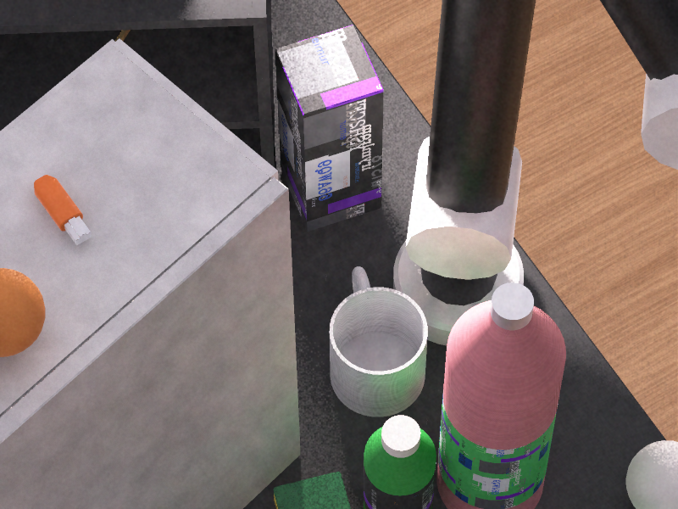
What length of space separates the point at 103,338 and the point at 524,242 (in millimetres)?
1346

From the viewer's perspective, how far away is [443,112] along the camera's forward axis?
1744 millimetres

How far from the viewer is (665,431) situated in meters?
2.691

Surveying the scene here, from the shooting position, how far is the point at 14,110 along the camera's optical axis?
193.2 cm

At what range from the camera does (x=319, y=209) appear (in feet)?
6.657

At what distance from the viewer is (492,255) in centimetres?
187.1

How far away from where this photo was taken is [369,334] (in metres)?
2.002

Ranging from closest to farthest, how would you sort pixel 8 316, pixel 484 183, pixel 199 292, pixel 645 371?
pixel 8 316
pixel 199 292
pixel 484 183
pixel 645 371

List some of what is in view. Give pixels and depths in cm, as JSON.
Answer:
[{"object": "plug", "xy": [61, 208], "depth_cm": 155.4}]

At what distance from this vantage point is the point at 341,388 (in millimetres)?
1954

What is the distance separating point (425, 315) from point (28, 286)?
22.00 inches

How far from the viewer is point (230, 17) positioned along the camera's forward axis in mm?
1798

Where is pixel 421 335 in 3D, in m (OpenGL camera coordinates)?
(0.068, -0.067, -1.947)

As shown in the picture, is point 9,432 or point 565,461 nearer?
point 9,432

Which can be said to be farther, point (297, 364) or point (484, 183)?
point (297, 364)

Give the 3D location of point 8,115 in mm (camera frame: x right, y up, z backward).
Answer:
(-271, 113, -1930)

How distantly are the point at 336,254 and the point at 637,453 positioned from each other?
0.324m

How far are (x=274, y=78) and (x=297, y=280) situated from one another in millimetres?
209
